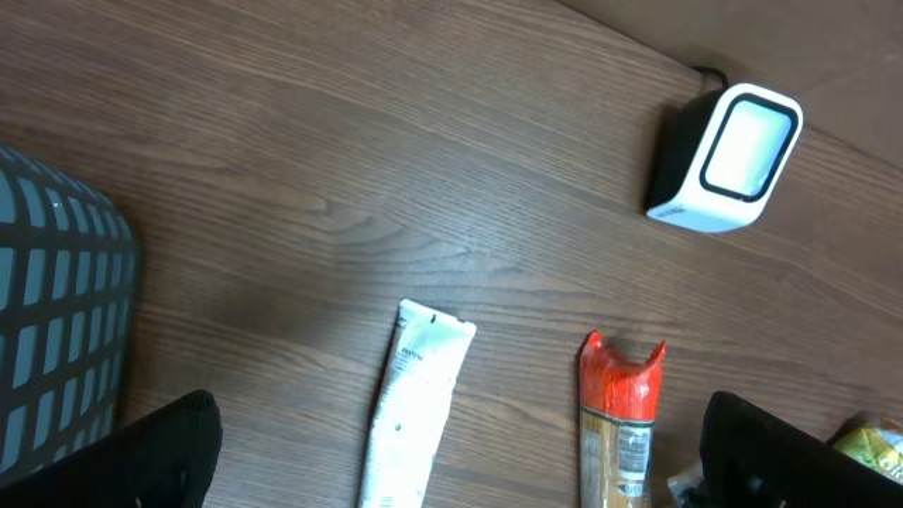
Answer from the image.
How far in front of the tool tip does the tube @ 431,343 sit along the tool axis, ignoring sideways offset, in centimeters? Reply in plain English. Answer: Along the gripper's pointing direction, the tube @ 431,343 lies ahead of the fingertips by 24.7 centimeters.
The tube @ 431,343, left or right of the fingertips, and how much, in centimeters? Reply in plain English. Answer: The off-center distance of the tube @ 431,343 from the gripper centerline is 2.0 centimeters to the left.
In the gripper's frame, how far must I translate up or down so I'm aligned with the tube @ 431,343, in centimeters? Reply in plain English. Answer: The up/down offset of the tube @ 431,343 from the tool axis, in gripper coordinates, is 16.6 centimeters down.
